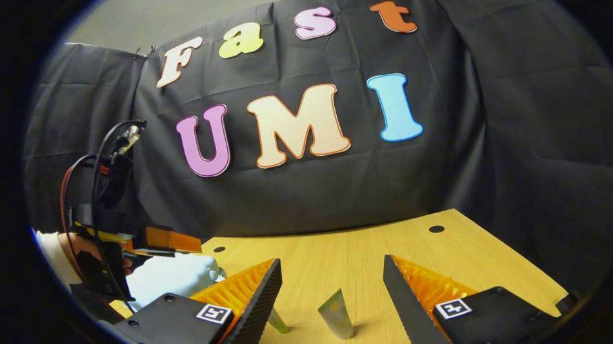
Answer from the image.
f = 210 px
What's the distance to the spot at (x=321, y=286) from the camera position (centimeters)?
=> 47.8 cm
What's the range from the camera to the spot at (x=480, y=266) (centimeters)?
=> 32.2 cm
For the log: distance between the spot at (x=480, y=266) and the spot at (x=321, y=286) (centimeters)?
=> 43.0 cm
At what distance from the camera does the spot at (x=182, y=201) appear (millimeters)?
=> 885 mm
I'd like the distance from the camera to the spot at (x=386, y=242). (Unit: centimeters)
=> 62.1 cm
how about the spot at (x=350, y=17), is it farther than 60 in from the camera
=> No
